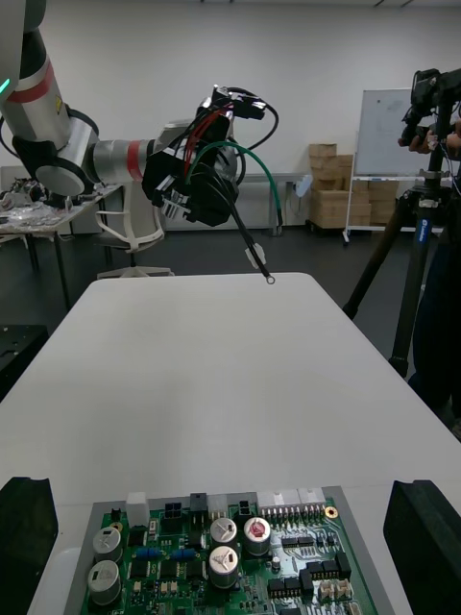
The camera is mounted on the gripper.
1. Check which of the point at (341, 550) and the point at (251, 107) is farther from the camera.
point at (251, 107)
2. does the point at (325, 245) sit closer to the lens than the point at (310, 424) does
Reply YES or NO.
NO
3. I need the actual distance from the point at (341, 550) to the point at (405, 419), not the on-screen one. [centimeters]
39.2
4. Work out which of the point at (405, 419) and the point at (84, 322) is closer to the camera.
point at (405, 419)
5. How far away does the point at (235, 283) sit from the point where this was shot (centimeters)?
118.6
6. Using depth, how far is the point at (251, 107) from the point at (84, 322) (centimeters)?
70.2
